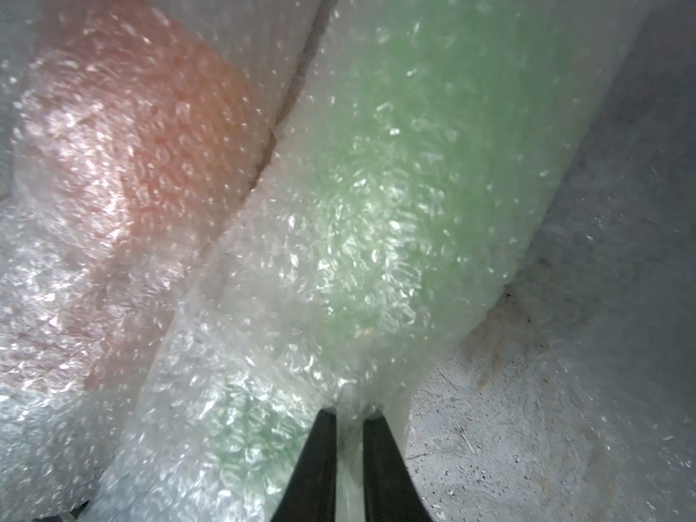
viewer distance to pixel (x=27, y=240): 0.12 m
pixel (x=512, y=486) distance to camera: 0.16 m
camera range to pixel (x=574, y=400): 0.15 m
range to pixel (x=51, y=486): 0.14 m
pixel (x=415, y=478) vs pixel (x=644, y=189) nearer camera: pixel (x=644, y=189)
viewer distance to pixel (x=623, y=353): 0.15 m
